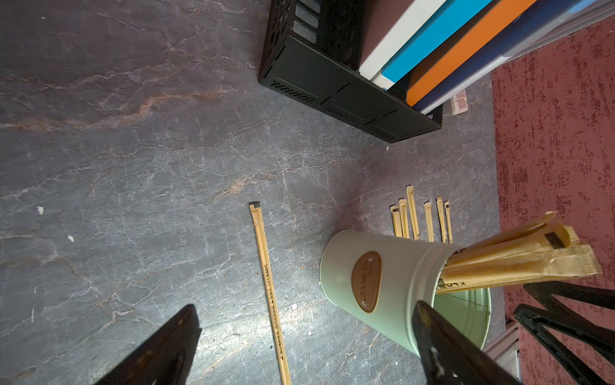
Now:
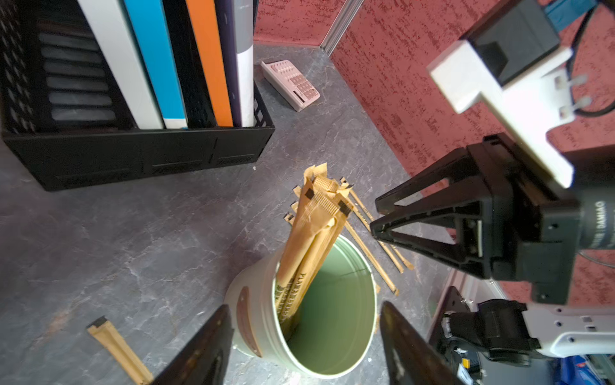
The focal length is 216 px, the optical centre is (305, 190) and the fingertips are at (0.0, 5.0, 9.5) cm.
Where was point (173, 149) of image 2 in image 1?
[358, 100]
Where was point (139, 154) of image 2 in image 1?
[336, 91]
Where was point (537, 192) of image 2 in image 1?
out of view
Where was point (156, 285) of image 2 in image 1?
[293, 201]
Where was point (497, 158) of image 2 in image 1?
out of view
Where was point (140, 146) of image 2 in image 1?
[344, 86]
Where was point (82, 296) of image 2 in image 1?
[252, 179]
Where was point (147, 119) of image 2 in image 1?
[371, 69]
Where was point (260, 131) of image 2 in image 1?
[429, 123]
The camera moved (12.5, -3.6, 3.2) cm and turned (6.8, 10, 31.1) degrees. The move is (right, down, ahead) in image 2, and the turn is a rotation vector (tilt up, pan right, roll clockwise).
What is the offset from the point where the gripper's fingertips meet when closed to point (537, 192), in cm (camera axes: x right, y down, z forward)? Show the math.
Same point in image 1: out of view, so can't triangulate
Depth ≈ 11.6 cm
Right of the camera = (x − centre x) × depth / focal length = (537 − 305) × 11.6 / 216 = 12.5 cm
Down from the camera = (y − centre y) × depth / focal length = (192 − 190) × 11.6 / 216 = 0.1 cm
From the fingertips = (right, down, depth) − fingertips = (12.5, 0.1, 11.6) − (0.0, 5.0, 9.5) = (12.5, -4.9, 2.1) cm
Would closing now pinch that exact spot? no
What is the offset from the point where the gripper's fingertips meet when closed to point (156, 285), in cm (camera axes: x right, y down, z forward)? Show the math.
Same point in image 1: (293, 201)
Lens distortion: small
Corrected for the turn = (293, 201) rotated by (-6.8, -10, -31.1) degrees = (271, 241)
Shift in x = 271 − 156 = 115 px
Pixels from centre = 271 − 305 = -34 px
Depth = (focal length × move right − pixels from centre × move ahead) / shift = (216 × 12.5 − (-34) × 3.2) / 115 = (2700 − (-108.8)) / 115 = 2808.8 / 115 = 24.4 cm
Right of the camera ≈ -16.8 cm
Down from the camera ≈ 10.0 cm
From the fingertips = (right, down, depth) − fingertips = (-16.8, 10.0, 24.4) − (0.0, 5.0, 9.5) = (-16.8, 5.0, 14.9) cm
Would closing now pinch that exact spot? no
